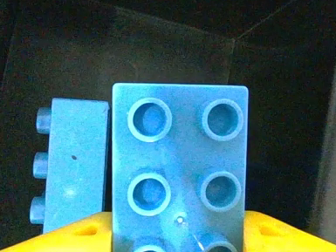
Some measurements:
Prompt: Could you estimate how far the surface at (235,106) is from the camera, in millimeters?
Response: 78 millimeters.

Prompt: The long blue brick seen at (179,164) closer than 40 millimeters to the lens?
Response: No.

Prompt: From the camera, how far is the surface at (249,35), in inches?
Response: 5.9 inches.

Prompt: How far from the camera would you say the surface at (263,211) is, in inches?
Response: 4.4 inches.

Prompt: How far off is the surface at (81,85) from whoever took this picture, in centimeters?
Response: 14.9 centimeters.

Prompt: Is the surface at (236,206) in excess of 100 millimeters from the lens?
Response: No.

